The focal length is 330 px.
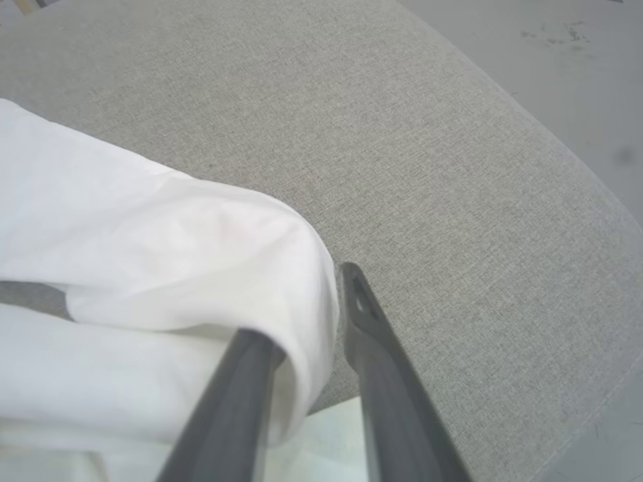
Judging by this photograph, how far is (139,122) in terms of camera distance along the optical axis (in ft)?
0.710

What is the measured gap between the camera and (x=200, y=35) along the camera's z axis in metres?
0.262

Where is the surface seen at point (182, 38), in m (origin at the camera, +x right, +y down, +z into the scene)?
(-0.113, -0.165, 0.259)

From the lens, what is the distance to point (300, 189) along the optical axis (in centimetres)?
20.5

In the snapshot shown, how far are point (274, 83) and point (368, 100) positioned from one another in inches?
2.75

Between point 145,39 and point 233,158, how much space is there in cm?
15.1

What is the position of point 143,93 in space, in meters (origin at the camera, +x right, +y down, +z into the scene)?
(-0.128, -0.107, 0.229)

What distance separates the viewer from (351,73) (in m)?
0.247

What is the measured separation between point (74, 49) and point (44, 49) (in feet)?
0.070

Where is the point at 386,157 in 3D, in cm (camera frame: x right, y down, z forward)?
(4.3, -5.5, 21.9)

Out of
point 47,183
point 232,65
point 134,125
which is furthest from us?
point 232,65

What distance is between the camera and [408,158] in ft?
0.721

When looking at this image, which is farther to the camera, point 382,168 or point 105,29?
point 105,29

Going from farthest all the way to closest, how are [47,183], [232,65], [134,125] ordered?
[232,65] > [134,125] > [47,183]

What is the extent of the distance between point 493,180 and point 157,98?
0.236 m

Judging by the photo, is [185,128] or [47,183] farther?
[185,128]

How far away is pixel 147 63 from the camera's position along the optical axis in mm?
244

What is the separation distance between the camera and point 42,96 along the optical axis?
22.6 centimetres

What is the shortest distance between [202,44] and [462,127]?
20.9 centimetres

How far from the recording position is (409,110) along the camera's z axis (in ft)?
0.776

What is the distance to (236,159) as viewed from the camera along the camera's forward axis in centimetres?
20.8

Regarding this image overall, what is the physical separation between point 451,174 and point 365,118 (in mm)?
69

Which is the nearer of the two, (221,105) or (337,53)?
(221,105)
